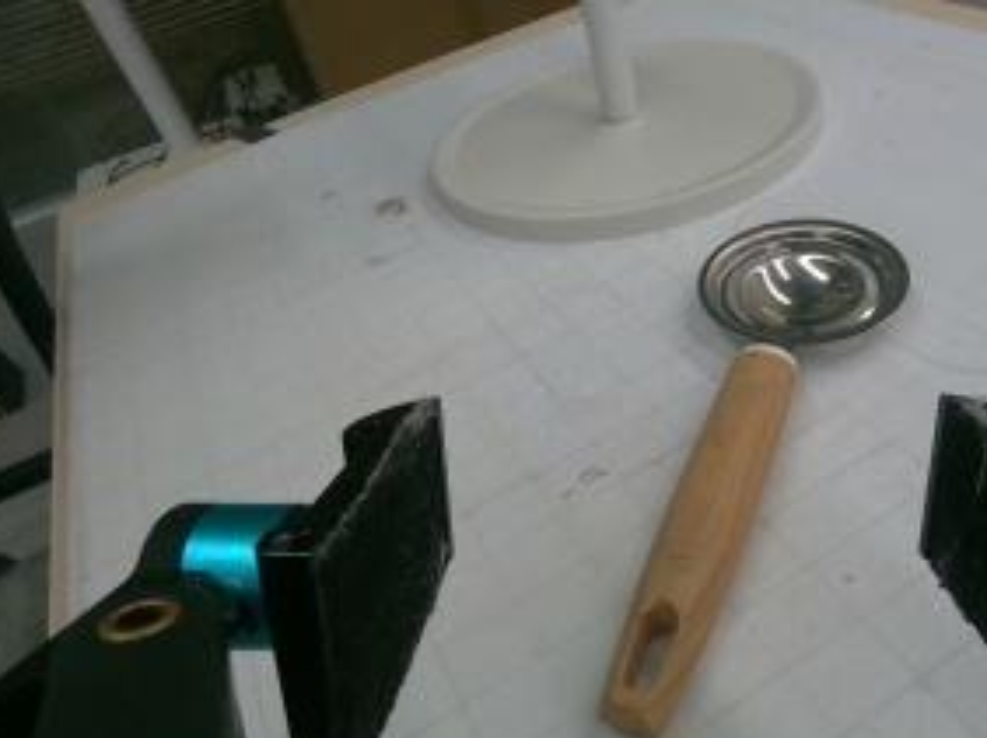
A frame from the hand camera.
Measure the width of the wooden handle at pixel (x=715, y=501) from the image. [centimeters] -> It measures about 2.0 centimeters.
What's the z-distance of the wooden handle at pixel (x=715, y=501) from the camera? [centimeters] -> The depth is 19.8 centimeters.
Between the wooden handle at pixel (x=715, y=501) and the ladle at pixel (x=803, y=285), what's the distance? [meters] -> 0.105 meters
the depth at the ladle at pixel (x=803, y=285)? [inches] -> Estimated at 10.5 inches.
